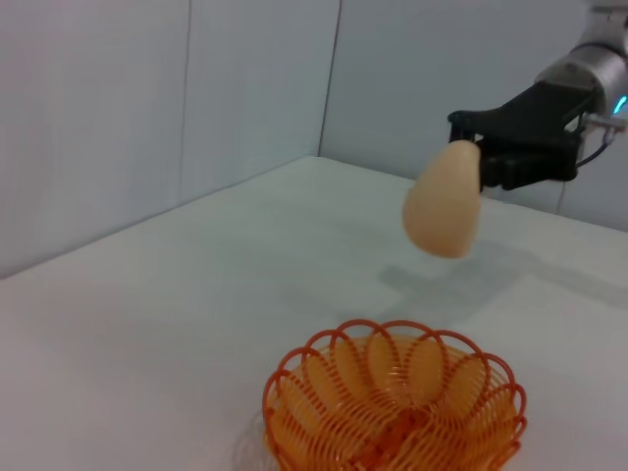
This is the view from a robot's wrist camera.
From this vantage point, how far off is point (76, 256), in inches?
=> 21.3
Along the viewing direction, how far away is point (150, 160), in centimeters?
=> 61.7
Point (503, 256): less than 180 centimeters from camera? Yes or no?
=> Yes.
